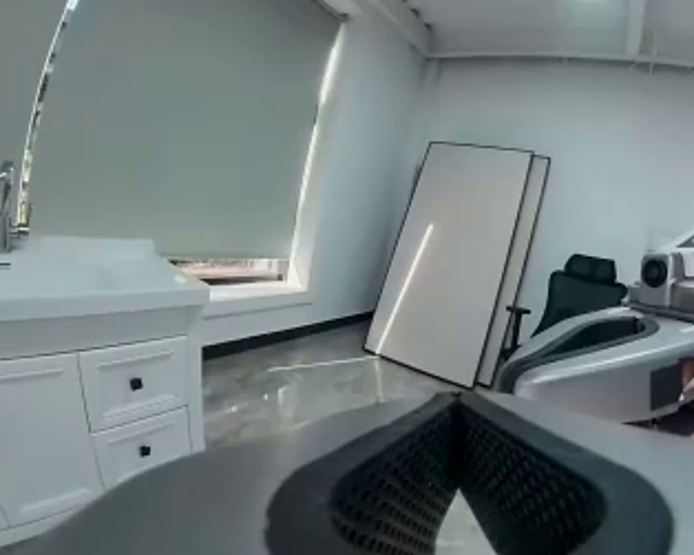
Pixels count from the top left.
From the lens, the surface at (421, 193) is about 2.71 metres away.
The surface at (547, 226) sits 2.29 metres from the camera.
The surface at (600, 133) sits 2.00 metres from the camera.
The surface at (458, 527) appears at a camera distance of 1.14 metres.
